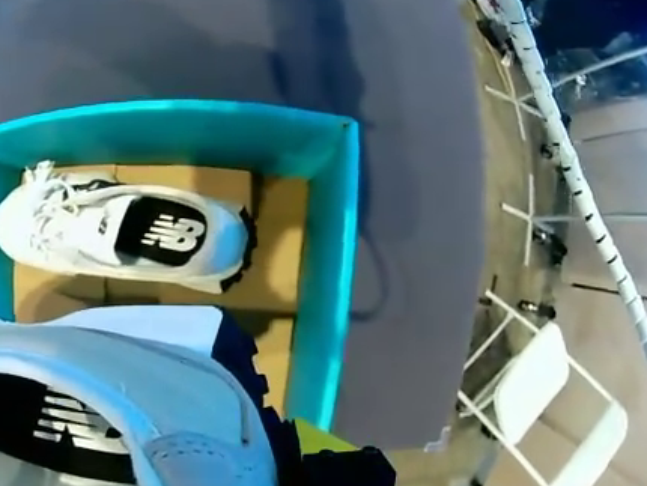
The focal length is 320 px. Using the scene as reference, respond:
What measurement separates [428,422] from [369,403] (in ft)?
0.342

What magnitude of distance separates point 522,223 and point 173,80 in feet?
5.180

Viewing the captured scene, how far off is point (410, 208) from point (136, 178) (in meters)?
0.308

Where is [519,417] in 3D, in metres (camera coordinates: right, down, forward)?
(0.743, 0.566, 0.859)

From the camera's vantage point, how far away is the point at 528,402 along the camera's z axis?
2.863 feet

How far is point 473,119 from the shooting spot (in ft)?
1.311

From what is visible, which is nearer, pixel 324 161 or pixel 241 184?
pixel 324 161

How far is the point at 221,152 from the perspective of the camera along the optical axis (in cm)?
26.8

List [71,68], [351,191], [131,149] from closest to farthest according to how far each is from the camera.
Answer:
[351,191]
[131,149]
[71,68]

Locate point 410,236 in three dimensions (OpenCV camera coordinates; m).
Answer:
(0.102, -0.009, 0.366)

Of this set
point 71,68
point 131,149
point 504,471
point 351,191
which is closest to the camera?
point 351,191

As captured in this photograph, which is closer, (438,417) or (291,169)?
(291,169)

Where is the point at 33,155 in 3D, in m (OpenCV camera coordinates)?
(-0.289, -0.110, 0.220)

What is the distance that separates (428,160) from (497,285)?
3.906ft

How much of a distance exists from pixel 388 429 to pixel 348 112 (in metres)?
0.394

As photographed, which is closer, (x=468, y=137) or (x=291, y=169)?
(x=291, y=169)

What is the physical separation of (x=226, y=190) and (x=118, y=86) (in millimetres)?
202

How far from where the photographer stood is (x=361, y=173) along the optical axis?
1.165 feet

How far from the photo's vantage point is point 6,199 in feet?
0.675

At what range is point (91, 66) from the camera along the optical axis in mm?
286

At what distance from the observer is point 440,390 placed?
37.5cm

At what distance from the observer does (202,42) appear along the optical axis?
320 mm

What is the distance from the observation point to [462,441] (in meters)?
1.287
